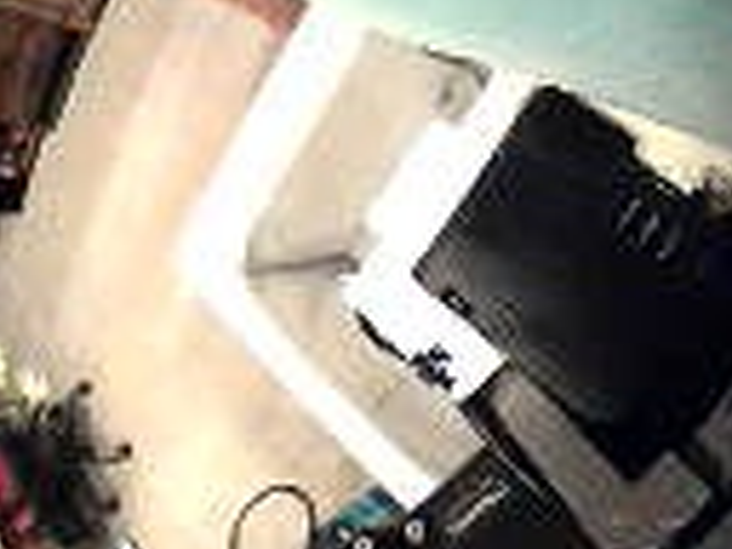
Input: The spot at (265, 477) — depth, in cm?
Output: The spot at (265, 477) sits about 139.1 centimetres away.
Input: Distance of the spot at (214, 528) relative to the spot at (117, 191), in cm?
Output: Best guess: 145.0 centimetres.
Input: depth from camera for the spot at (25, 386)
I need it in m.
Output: Looks like 2.062 metres.
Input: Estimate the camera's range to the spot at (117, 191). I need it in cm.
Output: 154.5 centimetres from the camera.
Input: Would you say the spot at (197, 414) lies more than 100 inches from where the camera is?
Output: No
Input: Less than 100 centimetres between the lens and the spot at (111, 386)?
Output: No
